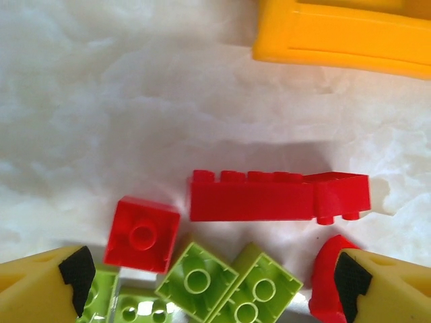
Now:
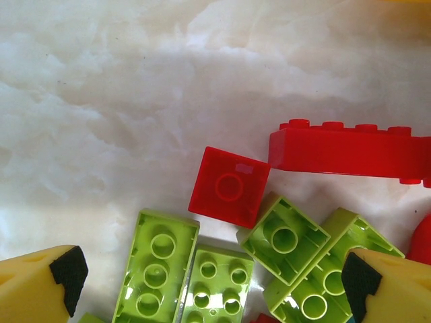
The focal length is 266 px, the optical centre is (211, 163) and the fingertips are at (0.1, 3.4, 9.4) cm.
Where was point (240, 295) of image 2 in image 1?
out of view
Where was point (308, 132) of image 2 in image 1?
[210, 185]
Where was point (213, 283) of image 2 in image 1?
out of view
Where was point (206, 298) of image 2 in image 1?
out of view
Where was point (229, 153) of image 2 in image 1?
[140, 206]
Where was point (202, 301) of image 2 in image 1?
out of view
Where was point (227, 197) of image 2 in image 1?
[142, 247]
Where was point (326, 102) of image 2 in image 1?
[237, 146]
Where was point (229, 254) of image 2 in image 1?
[151, 295]
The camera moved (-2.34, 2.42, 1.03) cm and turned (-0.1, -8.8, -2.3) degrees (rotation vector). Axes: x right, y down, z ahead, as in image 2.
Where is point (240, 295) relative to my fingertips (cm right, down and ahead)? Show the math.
Match in image 1: out of view, so can't triangulate
Depth ≈ 13.9 cm
Right of the camera = (x − centre x) × depth ÷ focal length = (240 − 211) × 13.9 ÷ 266 = 1.5 cm
Down from the camera = (y − centre y) × depth ÷ focal length = (295 − 163) × 13.9 ÷ 266 = 6.9 cm
Offset = (right, down, depth) − fingertips = (1.5, 6.9, 13.9) − (0.1, 3.4, 9.4) = (1.4, 3.5, 4.5) cm
Between the fingers? no
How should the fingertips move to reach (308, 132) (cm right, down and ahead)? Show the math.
Match in image 1: (210, 185)
Lens distortion: small
Corrected for the turn = (210, 185) rotated by (0.1, 8.8, 2.3) degrees = (250, 186)
Disparity in x = 250 − 308 = -58 px
Pixels from centre = 250 − 211 = 39 px
Depth = (focal length × move right − pixels from centre × move ahead) ÷ disparity = (266 × (-2.34) − 39 × 1.03) ÷ (-58) = (-622.44 − 40.17) ÷ (-58) = -662.61 ÷ (-58) = 11.4 cm
Right of the camera = (x − centre x) × depth ÷ focal length = (308 − 211) × 11.4 ÷ 266 = 4.2 cm
Down from the camera = (y − centre y) × depth ÷ focal length = (132 − 163) × 11.4 ÷ 266 = -1.3 cm
Offset = (right, down, depth) − fingertips = (4.2, -1.3, 11.4) − (0.1, 3.4, 9.4) = (4.1, -4.7, 2.0) cm
Between the fingers? no
